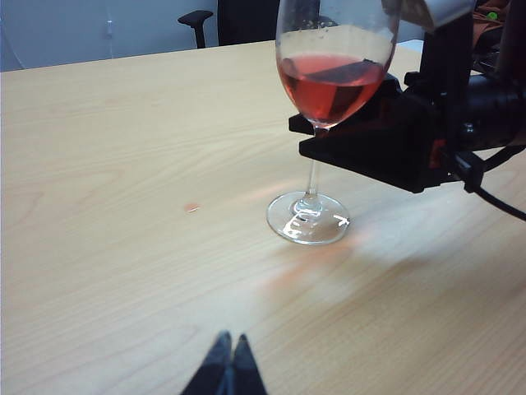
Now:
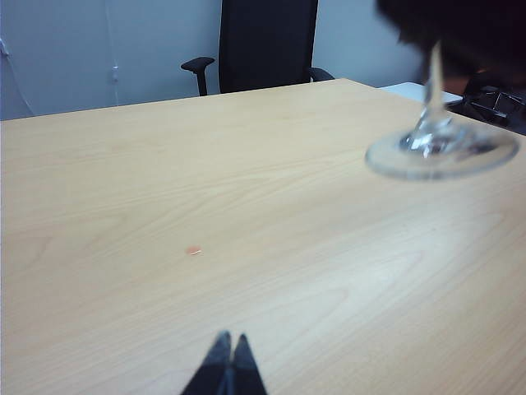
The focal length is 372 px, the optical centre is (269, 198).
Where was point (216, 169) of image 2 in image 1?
[215, 125]
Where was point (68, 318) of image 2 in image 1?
[62, 274]
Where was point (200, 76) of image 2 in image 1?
[198, 29]
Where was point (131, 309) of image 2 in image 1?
[127, 266]
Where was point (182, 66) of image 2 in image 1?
[179, 19]
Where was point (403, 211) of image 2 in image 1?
hidden
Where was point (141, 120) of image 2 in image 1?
[136, 73]
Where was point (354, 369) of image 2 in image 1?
[358, 326]
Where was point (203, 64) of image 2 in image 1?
[201, 18]
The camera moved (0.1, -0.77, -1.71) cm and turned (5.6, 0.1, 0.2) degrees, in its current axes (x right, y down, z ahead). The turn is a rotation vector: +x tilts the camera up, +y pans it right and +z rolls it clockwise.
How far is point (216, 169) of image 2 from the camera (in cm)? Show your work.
In image 1: (215, 125)
Lens distortion: small
Without the rotation = (215, 125) rotated by (-5.6, -0.1, -0.2) degrees = (215, 162)
Disparity in y = 162 - 169 = -7 px, too small to triangulate
Depth: about 50.0 cm
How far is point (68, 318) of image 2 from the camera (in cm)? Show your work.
In image 1: (62, 274)
Lens distortion: small
Without the rotation = (62, 274) rotated by (-5.6, -0.1, -0.2) degrees = (56, 314)
Disparity in x = 56 - 68 = -12 px
Pixels from centre = 56 - 269 = -213 px
Depth = (focal length * move right - pixels from centre * move ahead) / disparity = (372 * 0.1 - (-213) * (-1.71)) / (-12) = (37.2 - 364.23) / (-12) = -327.03 / (-12) = 27.3 cm
